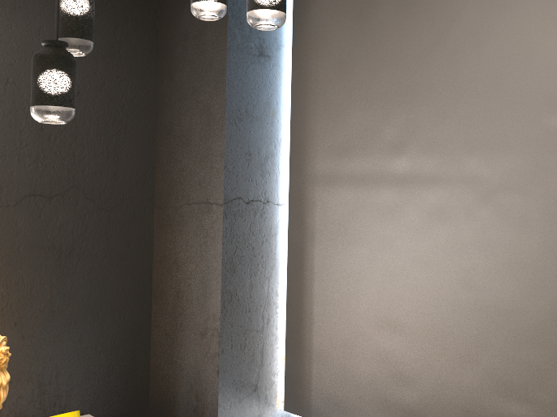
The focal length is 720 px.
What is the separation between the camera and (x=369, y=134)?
3.56 metres

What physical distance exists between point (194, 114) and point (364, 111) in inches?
38.2

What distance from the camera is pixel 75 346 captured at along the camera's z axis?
3.97m

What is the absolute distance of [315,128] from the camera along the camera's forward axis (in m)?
3.85

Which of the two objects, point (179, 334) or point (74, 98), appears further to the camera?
point (179, 334)

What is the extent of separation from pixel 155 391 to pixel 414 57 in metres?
2.41

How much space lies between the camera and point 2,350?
3213 millimetres

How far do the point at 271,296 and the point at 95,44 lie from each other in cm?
172

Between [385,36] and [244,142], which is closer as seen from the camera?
[385,36]

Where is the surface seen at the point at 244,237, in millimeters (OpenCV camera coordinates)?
(-183, 156, 3854)

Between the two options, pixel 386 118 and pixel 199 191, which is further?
pixel 199 191

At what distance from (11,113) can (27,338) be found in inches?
46.4

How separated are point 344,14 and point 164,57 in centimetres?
114

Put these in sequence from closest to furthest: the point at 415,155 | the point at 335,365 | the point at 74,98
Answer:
the point at 74,98
the point at 415,155
the point at 335,365

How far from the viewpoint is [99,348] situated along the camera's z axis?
407cm

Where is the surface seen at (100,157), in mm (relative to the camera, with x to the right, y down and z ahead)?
(-1001, -288, 4027)

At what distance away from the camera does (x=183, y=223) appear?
4030 millimetres

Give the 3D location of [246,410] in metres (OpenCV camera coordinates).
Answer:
(-0.17, 1.09, 3.90)

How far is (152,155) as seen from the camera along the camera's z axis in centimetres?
425

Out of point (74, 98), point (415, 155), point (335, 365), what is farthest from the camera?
point (335, 365)

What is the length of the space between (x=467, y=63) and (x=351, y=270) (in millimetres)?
1175

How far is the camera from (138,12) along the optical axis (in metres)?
4.15

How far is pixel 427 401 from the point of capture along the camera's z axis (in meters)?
3.29
